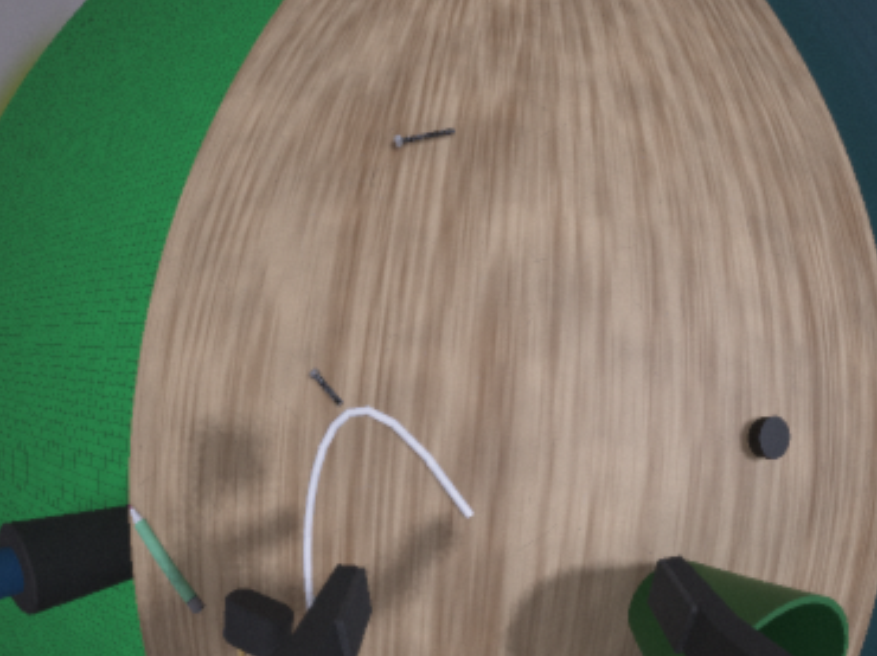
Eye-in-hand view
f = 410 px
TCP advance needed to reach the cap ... 4.1 in
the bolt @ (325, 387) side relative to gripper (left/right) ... Left
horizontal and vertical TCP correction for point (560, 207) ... Right: 1.6 in, then up: 5.1 in
